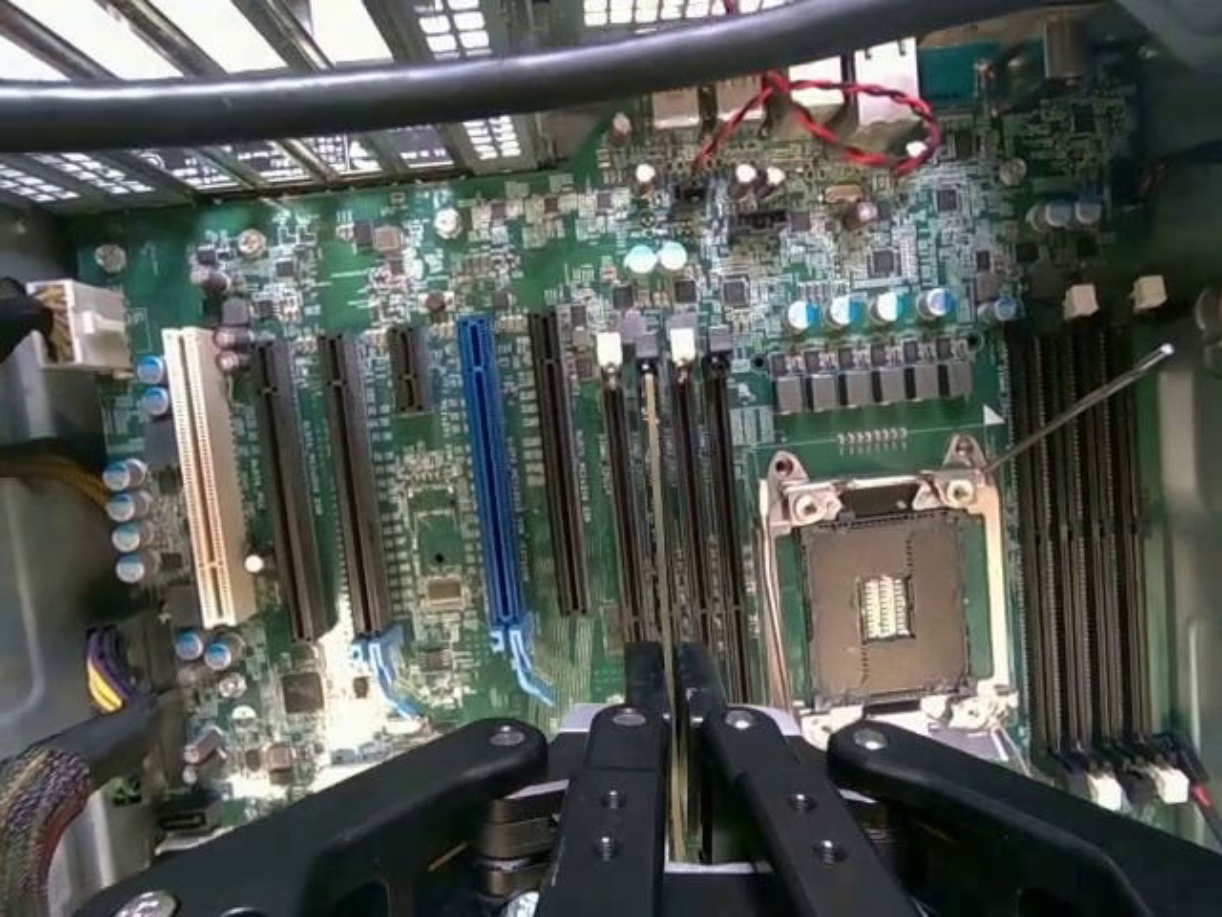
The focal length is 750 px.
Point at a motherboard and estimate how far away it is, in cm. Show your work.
Pixel: (451, 440)
Edge pixels: (106, 479), (1066, 402)
Size in pixels = √((1066 − 106)² + (479 − 402)²) = 963 px
Actual size ≈ 28.7 cm
Distance = focal length × actual size / size in pixels = 750 × 28.7 / 963 = 22.4 cm
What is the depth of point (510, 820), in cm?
10.1
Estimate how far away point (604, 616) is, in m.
0.234
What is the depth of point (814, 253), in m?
0.227
